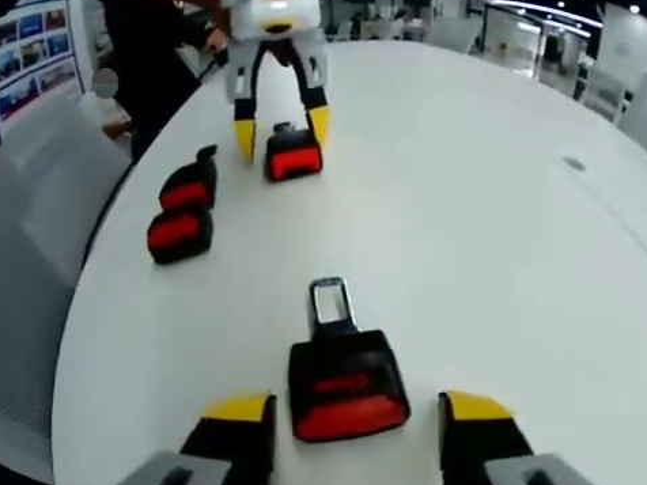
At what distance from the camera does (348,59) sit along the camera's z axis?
0.80 meters

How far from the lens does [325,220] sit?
0.713 ft

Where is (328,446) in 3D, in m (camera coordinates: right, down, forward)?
(0.001, 0.092, 0.107)

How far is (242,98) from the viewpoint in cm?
24.7

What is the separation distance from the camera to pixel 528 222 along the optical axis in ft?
0.65

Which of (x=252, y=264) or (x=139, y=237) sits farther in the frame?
(x=139, y=237)

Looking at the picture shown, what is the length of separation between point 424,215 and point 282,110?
325 mm

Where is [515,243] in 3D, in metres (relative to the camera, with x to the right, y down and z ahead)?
(0.145, -0.002, 0.183)

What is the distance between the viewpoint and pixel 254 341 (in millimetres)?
151

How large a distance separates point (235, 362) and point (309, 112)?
23.6 centimetres

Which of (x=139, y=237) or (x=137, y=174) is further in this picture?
(x=137, y=174)

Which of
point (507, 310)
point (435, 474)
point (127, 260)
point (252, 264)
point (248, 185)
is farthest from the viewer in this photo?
point (248, 185)

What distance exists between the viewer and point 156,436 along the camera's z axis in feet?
0.36

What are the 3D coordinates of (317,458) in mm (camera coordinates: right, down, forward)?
(-5, 97, 103)

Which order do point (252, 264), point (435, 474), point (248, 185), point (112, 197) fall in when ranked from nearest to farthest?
point (435, 474) → point (252, 264) → point (248, 185) → point (112, 197)

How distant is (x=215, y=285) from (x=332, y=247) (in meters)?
0.08

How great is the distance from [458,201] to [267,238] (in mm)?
159

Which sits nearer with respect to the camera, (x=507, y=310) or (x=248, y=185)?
(x=507, y=310)

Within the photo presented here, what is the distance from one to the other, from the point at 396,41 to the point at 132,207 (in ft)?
5.61

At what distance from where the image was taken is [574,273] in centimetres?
15.6

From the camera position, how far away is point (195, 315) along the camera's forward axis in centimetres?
16.7

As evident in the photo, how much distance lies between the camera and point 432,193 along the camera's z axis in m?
0.23

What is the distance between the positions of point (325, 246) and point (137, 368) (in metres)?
0.15
